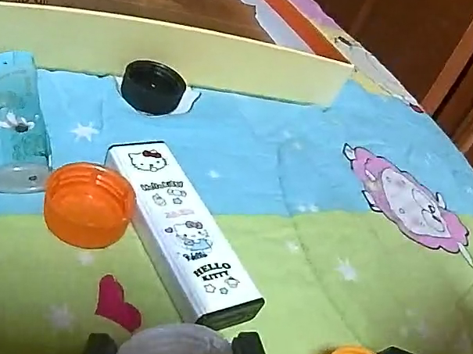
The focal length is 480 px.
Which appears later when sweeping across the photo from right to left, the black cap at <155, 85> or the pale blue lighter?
the pale blue lighter

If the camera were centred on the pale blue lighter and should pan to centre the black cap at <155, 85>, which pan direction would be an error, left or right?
left

